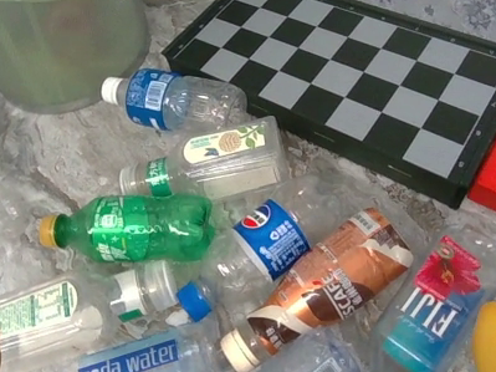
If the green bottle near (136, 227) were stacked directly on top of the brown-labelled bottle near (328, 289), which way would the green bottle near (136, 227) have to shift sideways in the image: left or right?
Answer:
right
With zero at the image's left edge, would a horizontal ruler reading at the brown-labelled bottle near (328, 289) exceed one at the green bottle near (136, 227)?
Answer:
yes
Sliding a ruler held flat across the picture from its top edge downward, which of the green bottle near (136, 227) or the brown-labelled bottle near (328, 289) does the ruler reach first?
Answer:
the green bottle
